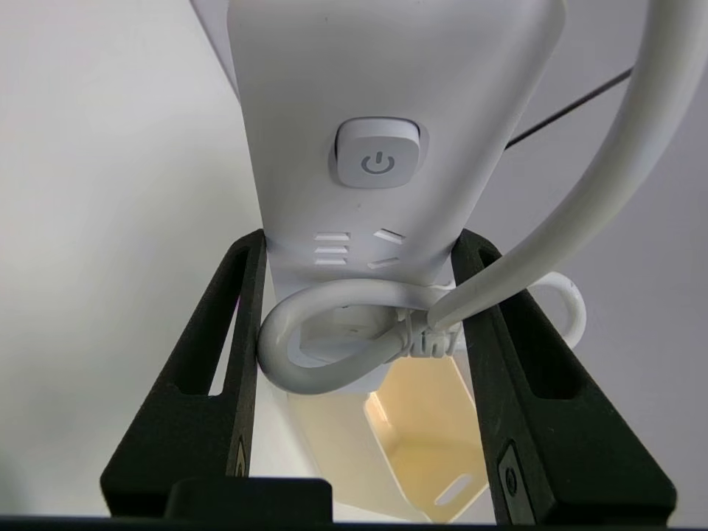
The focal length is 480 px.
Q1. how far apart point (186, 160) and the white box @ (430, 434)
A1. Approx. 14 in

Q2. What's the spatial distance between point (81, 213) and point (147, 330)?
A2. Approx. 4 in

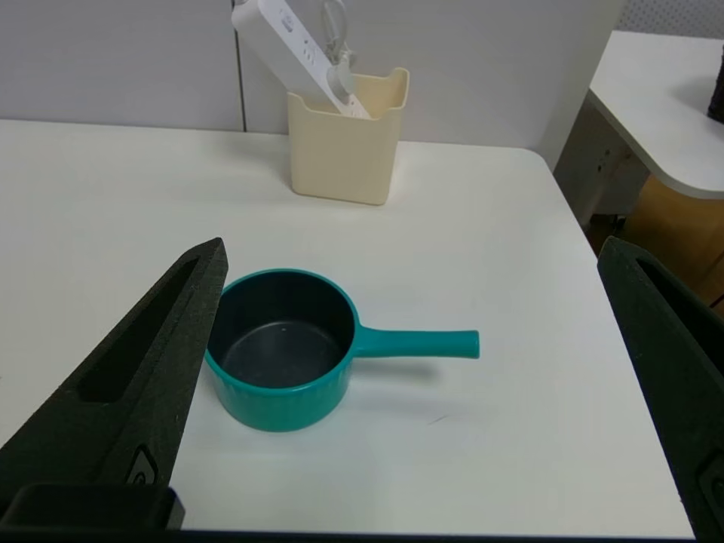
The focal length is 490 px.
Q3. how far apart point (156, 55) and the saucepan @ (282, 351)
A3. Approx. 16 in

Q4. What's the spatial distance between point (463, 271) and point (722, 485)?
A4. Approx. 17 in

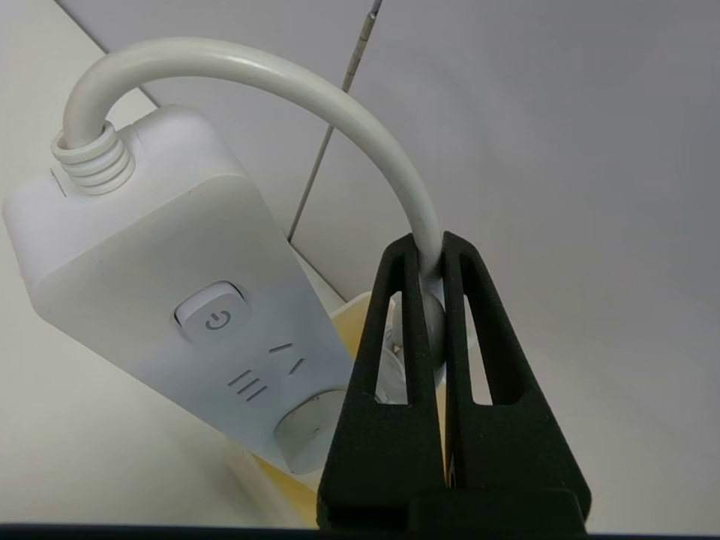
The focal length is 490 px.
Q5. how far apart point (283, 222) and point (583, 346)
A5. Approx. 9 in

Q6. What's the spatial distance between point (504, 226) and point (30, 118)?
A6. Approx. 15 in

